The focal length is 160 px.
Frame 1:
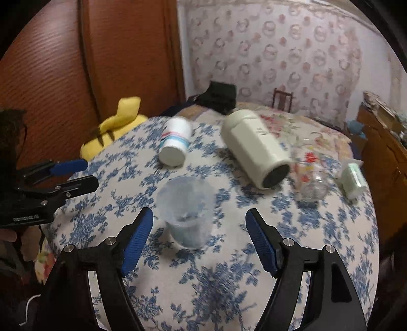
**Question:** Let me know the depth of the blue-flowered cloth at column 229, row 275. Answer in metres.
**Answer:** about 0.154 metres

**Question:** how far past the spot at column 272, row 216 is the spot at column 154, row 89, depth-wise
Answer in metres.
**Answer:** about 0.833 metres

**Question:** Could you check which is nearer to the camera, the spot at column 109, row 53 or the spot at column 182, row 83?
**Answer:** the spot at column 109, row 53

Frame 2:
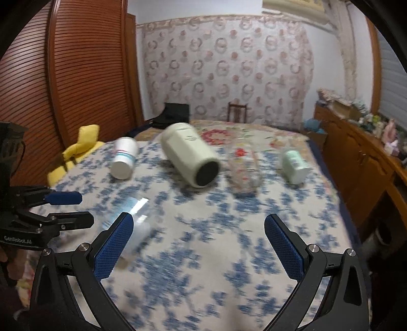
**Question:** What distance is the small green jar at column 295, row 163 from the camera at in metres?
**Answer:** about 0.274 metres

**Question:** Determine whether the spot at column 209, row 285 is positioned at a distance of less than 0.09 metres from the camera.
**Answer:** nope

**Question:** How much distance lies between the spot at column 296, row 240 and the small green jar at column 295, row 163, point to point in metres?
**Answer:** about 0.252 metres

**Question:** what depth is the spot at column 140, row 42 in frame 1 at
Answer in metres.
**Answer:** about 0.740 metres

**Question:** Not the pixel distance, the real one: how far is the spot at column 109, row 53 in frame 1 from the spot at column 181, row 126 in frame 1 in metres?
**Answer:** about 0.805 metres

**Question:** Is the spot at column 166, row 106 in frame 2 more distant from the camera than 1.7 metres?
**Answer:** nope

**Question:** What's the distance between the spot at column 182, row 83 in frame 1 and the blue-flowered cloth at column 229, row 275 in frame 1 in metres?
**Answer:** about 1.809 metres

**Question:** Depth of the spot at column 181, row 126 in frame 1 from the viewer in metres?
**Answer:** about 0.310 metres

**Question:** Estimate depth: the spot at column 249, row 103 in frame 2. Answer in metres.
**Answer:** about 1.858 metres

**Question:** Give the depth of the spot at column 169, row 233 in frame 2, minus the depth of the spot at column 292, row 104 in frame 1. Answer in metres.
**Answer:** -1.396 metres

